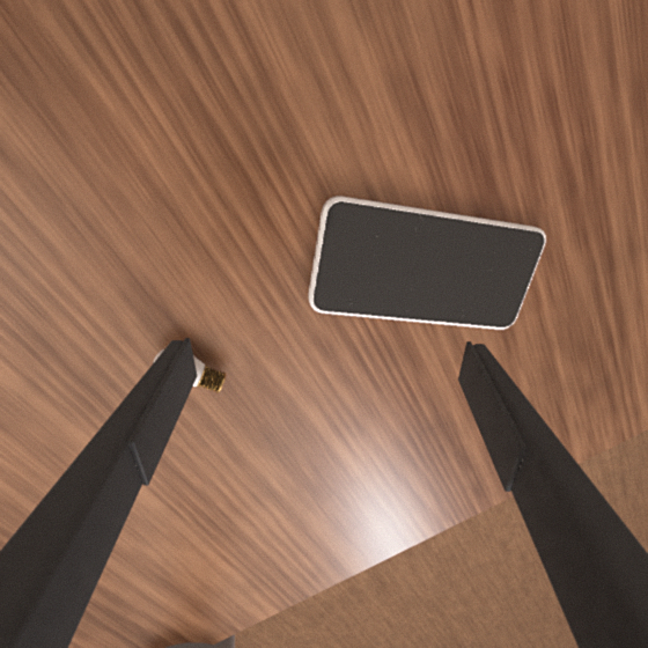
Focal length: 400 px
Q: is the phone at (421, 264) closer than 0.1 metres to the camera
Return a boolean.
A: False
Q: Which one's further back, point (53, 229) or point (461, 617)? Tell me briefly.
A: Point (461, 617).
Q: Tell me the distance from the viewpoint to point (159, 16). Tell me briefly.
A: Somewhere near 0.179 metres.
